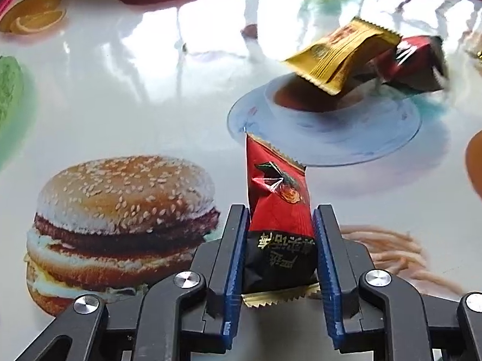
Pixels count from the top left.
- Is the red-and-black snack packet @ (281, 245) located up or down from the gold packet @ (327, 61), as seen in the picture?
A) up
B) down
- B) down
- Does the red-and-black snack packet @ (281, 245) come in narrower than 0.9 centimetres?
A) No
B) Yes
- A) No
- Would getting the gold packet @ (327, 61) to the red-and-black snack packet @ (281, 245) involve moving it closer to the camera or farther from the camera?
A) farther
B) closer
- B) closer
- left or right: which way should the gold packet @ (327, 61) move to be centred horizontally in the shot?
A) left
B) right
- A) left
